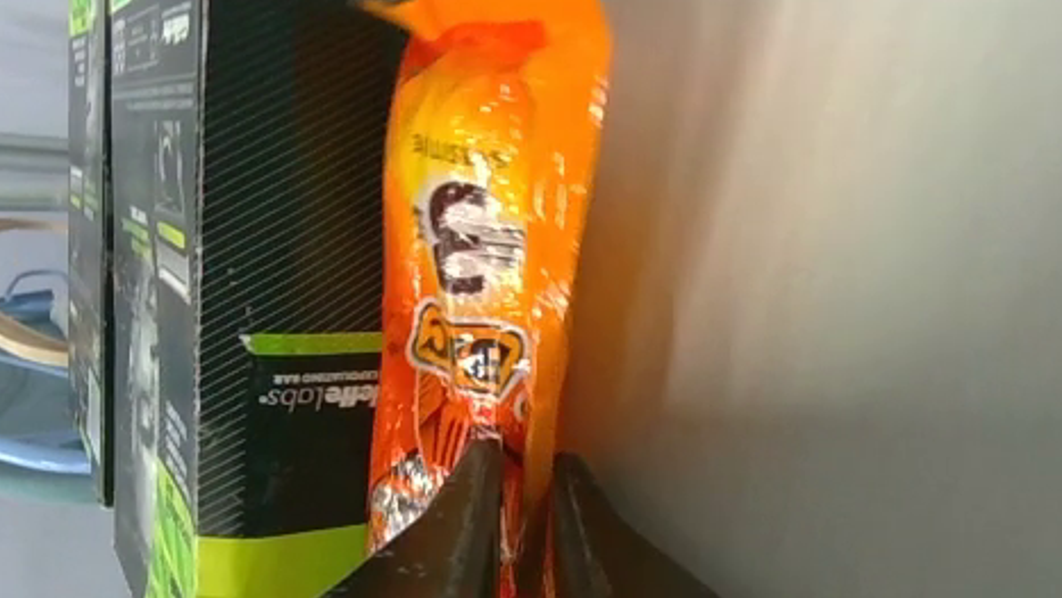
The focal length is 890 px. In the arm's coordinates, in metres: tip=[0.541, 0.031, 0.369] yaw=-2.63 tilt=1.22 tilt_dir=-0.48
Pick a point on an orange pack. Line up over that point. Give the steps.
Orange pack: pixel (505, 67)
Going straight down, the gripper lands at: (570, 452)
Gap right in the image ≈ 0.018 m (measured in the arm's xy plane; from this camera angle, the point appears left of the landing spot)
Gap up in the image ≈ 0.057 m
Image right, in the arm's axes = (cos(yaw), sin(yaw)) = (cos(-2.63), sin(-2.63)) = (-0.872, -0.490)
Image up, in the arm's axes = (-sin(yaw), cos(yaw)) = (0.490, -0.872)
Move = gap right * image right + gap up * image up = 0.018 * (-0.872, -0.490) + 0.057 * (0.490, -0.872) = (0.012, -0.059) m
Goal = tip + move = (0.541, 0.031) + (0.012, -0.059) = (0.553, -0.028) m
Distance to move = sqrt(0.012^2 + (-0.059)^2) = 0.060 m
Lined up before moving (within 0.02 m)? 0.060 >= 0.02, so no
